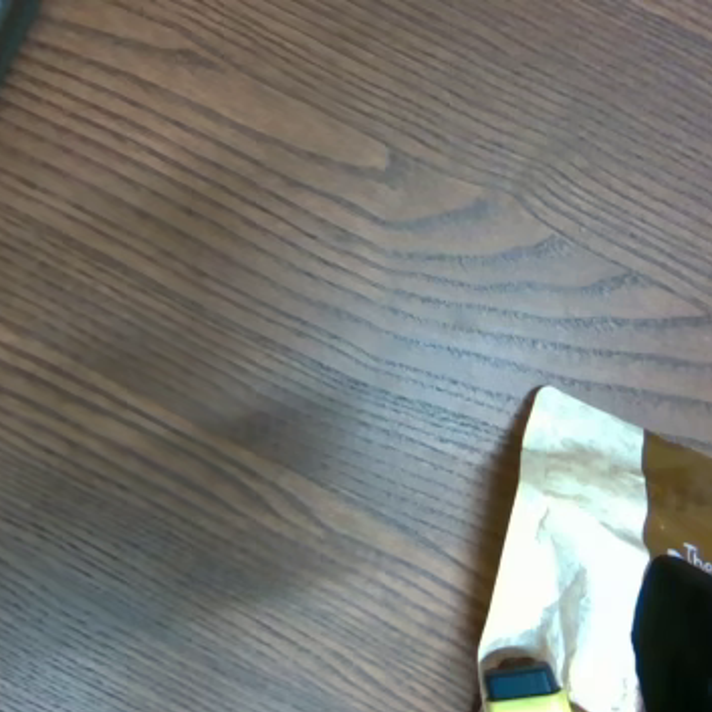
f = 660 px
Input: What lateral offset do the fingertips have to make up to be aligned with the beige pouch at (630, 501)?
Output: 12.9 cm right to line up with the beige pouch at (630, 501).
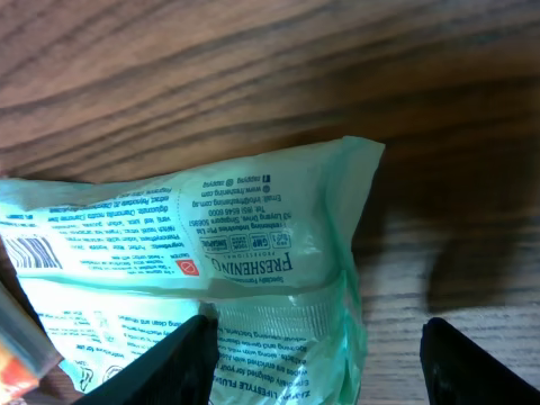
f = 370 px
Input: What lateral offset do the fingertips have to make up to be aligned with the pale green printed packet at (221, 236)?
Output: 2.4 cm left to line up with the pale green printed packet at (221, 236).
